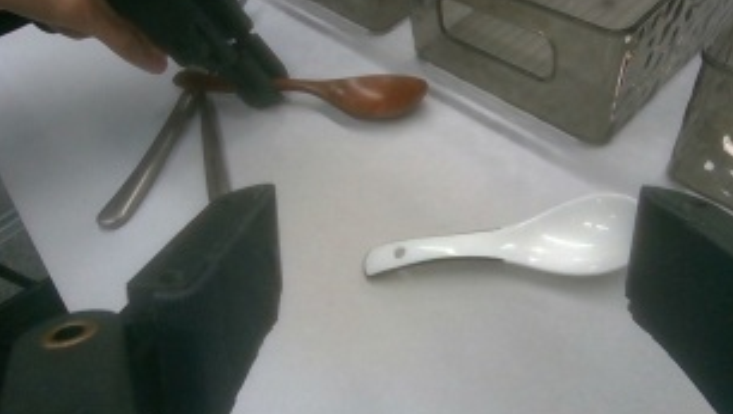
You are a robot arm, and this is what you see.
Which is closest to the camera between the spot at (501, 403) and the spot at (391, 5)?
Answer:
The spot at (501, 403) sits closer.
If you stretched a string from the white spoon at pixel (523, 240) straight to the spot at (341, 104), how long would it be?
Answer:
Around 14.7 cm.
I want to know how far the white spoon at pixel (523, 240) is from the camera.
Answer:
Maybe 24.2 cm.
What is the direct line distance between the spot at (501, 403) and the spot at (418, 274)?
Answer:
Roughly 7.1 cm in a straight line.
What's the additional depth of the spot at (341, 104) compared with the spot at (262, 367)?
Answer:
That's about 8.3 cm.
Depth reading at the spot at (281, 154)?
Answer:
Maybe 32.7 cm.
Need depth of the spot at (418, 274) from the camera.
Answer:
Approximately 25.6 cm.
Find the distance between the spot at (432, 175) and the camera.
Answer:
Looks like 29.2 cm.
